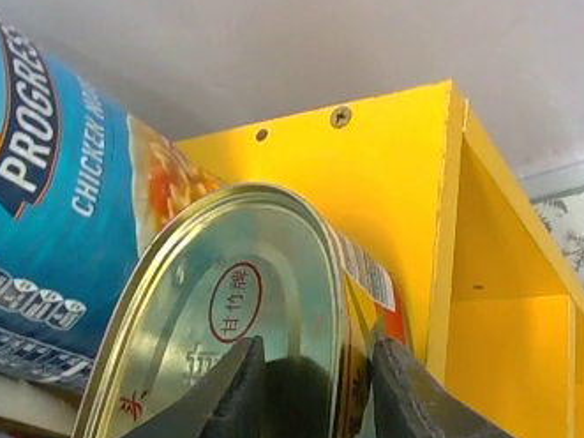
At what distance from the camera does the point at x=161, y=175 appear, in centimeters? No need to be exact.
19
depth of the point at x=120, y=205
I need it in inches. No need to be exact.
7
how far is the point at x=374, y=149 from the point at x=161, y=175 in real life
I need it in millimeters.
64
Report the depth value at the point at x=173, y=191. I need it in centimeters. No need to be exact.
19
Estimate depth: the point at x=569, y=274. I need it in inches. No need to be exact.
12
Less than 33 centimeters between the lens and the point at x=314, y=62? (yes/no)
No
